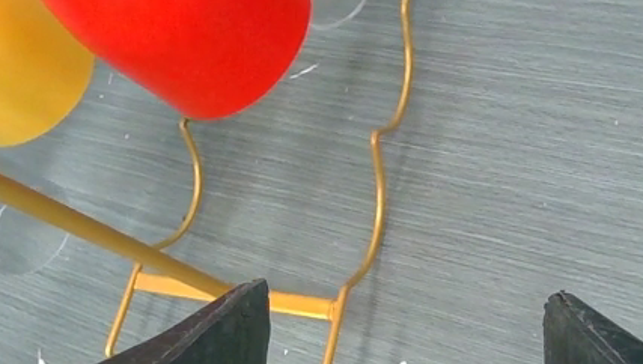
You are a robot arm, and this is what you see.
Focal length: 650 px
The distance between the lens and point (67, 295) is 52 cm.
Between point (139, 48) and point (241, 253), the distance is 25 cm.
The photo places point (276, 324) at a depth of 44 cm.
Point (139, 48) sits 24 cm from the camera.
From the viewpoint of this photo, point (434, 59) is 47 cm away.
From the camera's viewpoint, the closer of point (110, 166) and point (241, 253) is point (241, 253).
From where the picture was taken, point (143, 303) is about 49 cm away.
